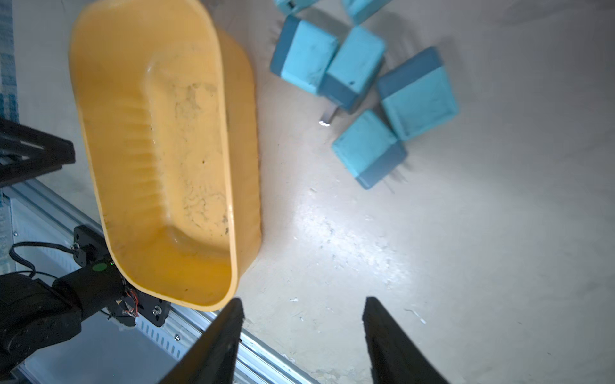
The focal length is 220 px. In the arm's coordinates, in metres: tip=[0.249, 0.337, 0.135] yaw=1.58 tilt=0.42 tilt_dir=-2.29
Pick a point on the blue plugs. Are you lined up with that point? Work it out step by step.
Blue plugs: at (359, 66)
Going straight down, the gripper lands at: (344, 223)
Offset right in the image ~ 0.012 m
Offset up in the image ~ 0.116 m
Image right, in the arm's axes = (cos(yaw), sin(yaw)) = (cos(1.58), sin(1.58)) = (-0.009, 1.000)
Image up, in the arm's axes = (-sin(yaw), cos(yaw)) = (-1.000, -0.009)
Move = offset right * image right + offset up * image up = 0.012 * (-0.009, 1.000) + 0.116 * (-1.000, -0.009) = (-0.116, 0.011) m
Target = tip + move = (0.249, 0.337) + (-0.116, 0.011) = (0.133, 0.348) m
Distance to move = sqrt((-0.116)**2 + 0.011**2) = 0.117 m
Lined up (within 0.02 m)? 0.117 >= 0.02, so no
